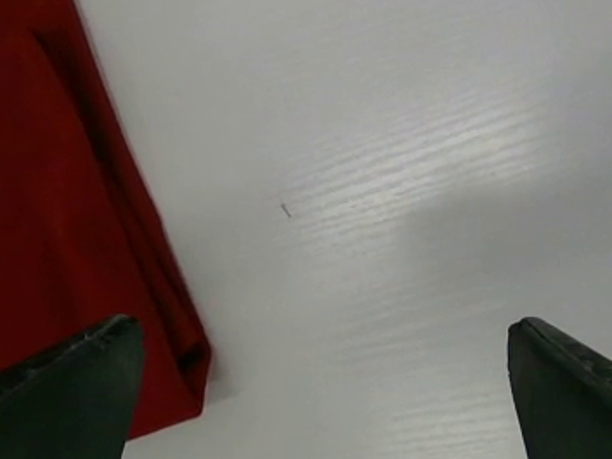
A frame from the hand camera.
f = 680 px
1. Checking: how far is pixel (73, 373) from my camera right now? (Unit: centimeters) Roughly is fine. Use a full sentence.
Looking through the camera, pixel (73, 373) is about 12 cm away.
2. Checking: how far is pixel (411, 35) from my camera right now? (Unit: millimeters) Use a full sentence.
In this image, the depth of pixel (411, 35) is roughly 265 mm.
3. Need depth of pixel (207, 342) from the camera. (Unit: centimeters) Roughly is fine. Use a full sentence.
The estimated depth of pixel (207, 342) from the camera is 31 cm.
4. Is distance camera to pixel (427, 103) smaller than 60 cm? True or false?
true
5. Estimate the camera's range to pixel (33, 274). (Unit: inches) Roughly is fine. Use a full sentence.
Relative to the camera, pixel (33, 274) sits at a depth of 12 in.
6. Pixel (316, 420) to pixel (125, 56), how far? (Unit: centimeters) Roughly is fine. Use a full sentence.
Pixel (316, 420) and pixel (125, 56) are 18 cm apart.
